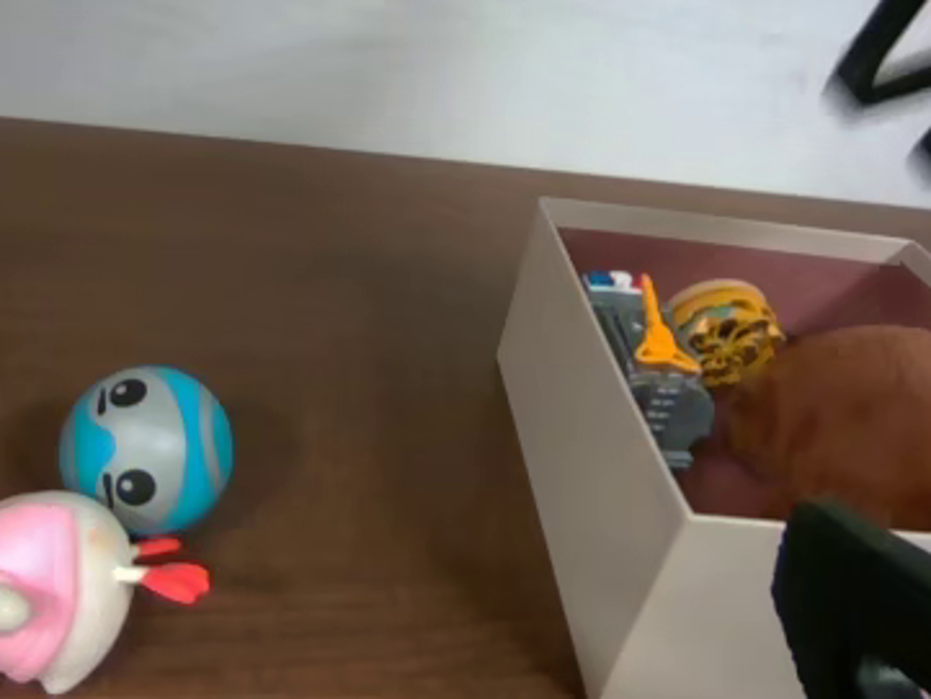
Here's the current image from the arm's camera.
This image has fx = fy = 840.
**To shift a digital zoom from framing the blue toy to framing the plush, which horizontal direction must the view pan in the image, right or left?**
Right

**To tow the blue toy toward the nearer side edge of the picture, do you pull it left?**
Yes

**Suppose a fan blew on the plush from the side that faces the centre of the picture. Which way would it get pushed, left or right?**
Right

